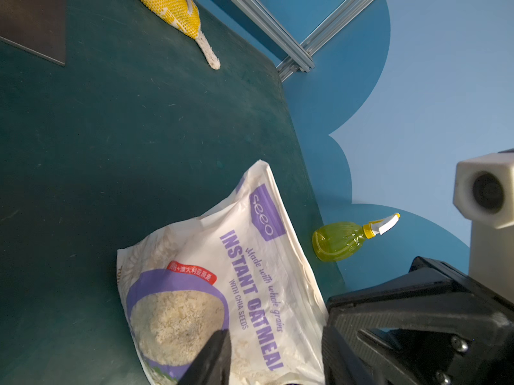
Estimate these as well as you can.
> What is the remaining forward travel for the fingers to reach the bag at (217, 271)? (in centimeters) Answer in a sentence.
For the fingertips to be even with the bag at (217, 271), the arm must advance 4.8 cm.
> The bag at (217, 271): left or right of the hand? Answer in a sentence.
In the photo, the bag at (217, 271) is found to the left of the gripper.
